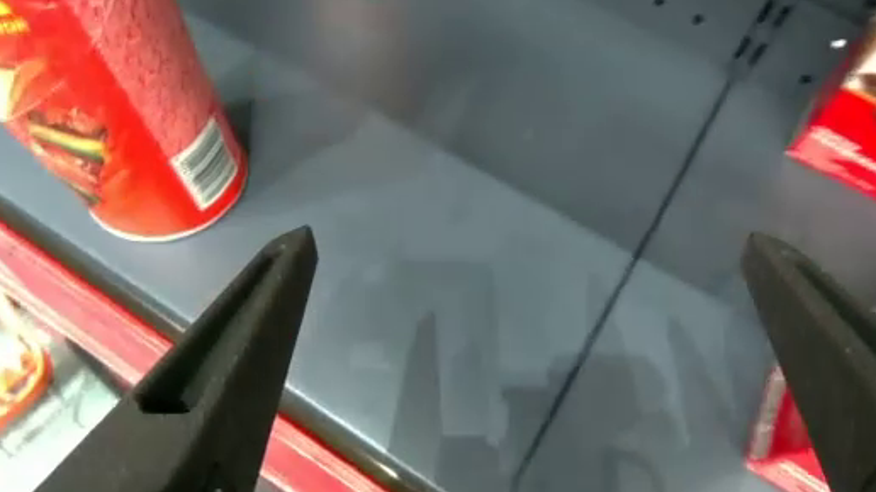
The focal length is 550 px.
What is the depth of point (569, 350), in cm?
24.1
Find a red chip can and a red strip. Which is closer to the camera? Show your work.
Red chip can: at (75, 55), depth ≈ 15.7 cm
Red strip: at (304, 469), depth ≈ 21.8 cm
Comparison: 15.7 < 21.8
Answer: red chip can
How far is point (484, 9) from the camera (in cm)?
33.5
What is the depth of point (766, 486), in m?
0.22
